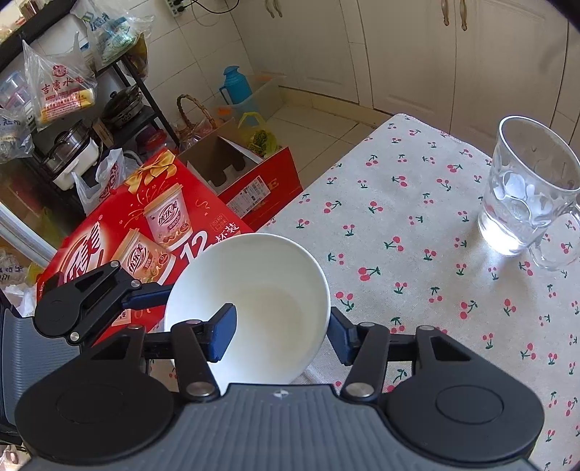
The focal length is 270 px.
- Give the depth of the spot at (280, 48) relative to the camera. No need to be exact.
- 112 centimetres.
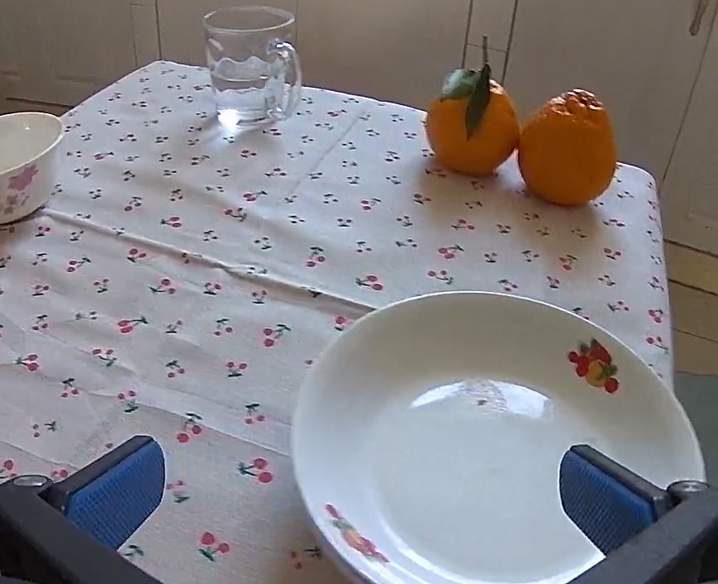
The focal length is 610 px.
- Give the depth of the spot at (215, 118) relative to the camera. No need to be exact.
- 55 centimetres.
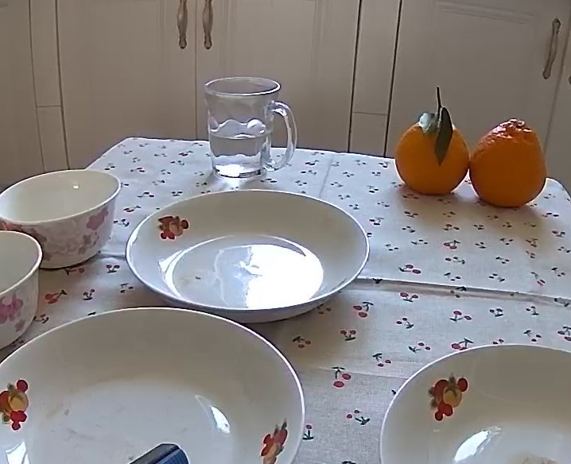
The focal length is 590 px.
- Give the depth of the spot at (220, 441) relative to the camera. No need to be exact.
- 30 centimetres.
